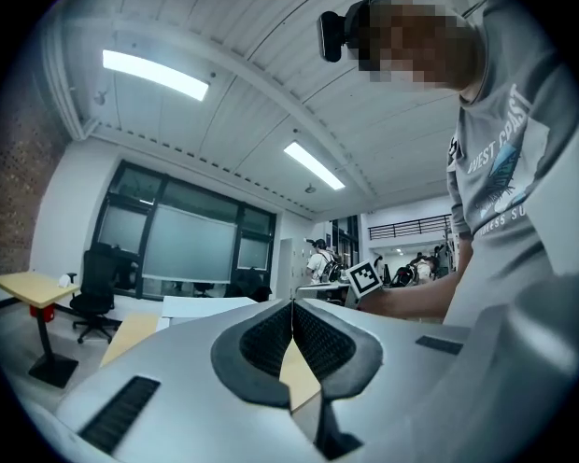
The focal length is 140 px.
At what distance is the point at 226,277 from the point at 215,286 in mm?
272

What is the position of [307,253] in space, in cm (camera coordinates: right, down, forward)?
(40.2, 48.7, 308.8)

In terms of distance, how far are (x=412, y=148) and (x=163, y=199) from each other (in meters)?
4.12

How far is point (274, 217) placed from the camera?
3619mm

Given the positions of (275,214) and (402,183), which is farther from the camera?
(275,214)

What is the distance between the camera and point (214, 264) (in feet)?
8.19

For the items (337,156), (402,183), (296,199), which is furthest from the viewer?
(296,199)

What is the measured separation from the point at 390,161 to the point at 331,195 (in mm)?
1470

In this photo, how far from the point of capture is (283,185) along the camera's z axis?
2894mm

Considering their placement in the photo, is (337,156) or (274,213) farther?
(274,213)

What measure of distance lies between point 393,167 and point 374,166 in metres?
0.35

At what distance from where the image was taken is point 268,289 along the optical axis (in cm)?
157.0

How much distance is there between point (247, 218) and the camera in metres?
3.17

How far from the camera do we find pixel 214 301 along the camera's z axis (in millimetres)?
572

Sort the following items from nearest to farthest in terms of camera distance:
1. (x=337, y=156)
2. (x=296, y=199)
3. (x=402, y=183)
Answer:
(x=337, y=156)
(x=402, y=183)
(x=296, y=199)

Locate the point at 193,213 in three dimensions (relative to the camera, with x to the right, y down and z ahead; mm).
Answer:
(-1805, -350, 2383)

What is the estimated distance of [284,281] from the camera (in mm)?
2842

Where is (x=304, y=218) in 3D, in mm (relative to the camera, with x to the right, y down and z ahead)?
(435, -356, 3970)

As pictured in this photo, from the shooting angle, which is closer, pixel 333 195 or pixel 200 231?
pixel 200 231

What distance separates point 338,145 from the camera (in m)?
1.63

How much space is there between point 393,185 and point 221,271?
3.87m

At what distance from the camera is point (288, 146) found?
4.905ft

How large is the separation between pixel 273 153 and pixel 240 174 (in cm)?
87.5
